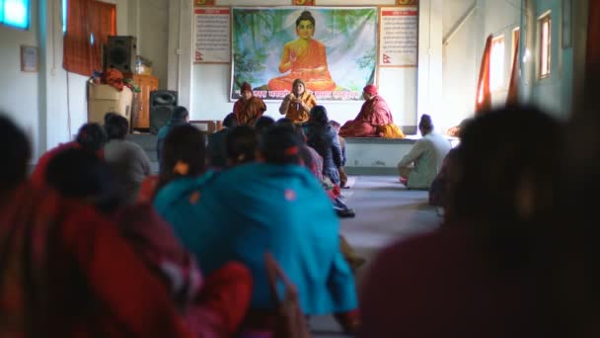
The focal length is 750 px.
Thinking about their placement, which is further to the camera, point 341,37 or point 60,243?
point 341,37

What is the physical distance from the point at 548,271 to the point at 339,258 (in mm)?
1530

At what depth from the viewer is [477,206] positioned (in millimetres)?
1076

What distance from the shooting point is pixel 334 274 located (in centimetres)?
243

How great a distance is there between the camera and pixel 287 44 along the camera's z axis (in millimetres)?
12578

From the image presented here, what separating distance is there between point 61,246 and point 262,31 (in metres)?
11.6

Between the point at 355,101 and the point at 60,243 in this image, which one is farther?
the point at 355,101

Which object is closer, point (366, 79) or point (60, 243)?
point (60, 243)

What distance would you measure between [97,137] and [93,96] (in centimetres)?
717

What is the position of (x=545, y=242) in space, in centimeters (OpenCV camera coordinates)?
(31, 9, 94)

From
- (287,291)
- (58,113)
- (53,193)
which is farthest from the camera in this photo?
(58,113)

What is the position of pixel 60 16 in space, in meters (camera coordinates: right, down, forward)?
(-3.23, -2.06, 10.14)

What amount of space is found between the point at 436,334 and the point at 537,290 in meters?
0.16

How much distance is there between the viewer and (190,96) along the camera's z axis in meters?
12.8

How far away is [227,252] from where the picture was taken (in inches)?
86.0

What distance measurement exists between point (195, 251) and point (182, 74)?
1080 centimetres

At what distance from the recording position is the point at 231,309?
1644mm

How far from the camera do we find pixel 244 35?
12625 mm

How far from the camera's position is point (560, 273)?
3.03ft

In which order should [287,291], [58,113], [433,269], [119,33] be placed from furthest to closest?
[119,33] > [58,113] > [287,291] > [433,269]

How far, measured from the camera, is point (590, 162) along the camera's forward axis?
867 mm

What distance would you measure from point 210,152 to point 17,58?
5.15 meters

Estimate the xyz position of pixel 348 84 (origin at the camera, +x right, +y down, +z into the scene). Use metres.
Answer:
(0.82, -1.41, 12.55)
